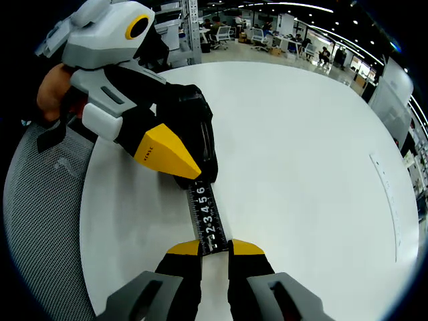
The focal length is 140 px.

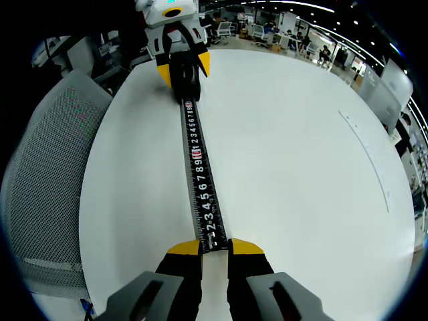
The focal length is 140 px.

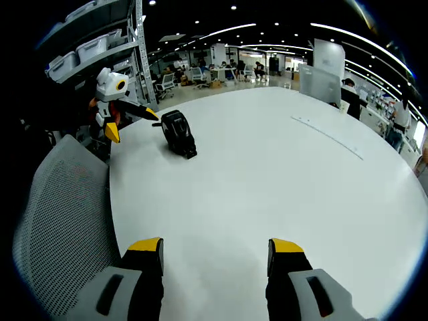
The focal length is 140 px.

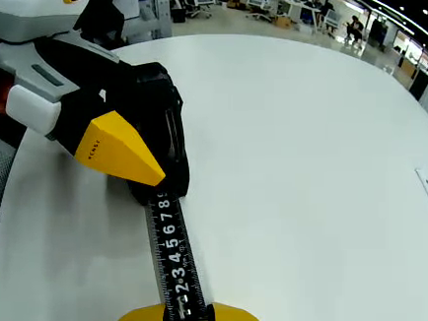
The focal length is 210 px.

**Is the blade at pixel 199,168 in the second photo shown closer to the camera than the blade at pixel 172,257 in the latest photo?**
Nope

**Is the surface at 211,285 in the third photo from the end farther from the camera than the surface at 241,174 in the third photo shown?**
Nope

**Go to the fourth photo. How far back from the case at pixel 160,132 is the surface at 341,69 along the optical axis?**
25.1 cm

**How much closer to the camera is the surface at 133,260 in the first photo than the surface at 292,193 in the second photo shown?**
3.7 cm

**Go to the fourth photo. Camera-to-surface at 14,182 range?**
15.9 cm

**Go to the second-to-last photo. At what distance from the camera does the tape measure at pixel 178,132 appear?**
27.8 cm

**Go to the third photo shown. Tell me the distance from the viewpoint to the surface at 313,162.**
25.2 cm

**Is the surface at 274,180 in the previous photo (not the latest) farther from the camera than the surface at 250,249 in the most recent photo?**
Yep

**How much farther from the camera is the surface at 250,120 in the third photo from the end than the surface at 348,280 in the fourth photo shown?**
7.4 cm

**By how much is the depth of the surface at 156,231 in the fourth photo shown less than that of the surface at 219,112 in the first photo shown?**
9.5 cm

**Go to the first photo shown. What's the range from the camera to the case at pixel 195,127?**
12.4 cm

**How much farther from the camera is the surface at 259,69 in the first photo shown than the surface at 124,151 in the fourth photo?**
21.9 cm

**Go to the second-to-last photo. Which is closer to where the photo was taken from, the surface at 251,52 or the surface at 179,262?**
The surface at 179,262

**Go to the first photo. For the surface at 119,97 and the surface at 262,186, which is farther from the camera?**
The surface at 262,186

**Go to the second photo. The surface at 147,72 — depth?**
30.4 cm

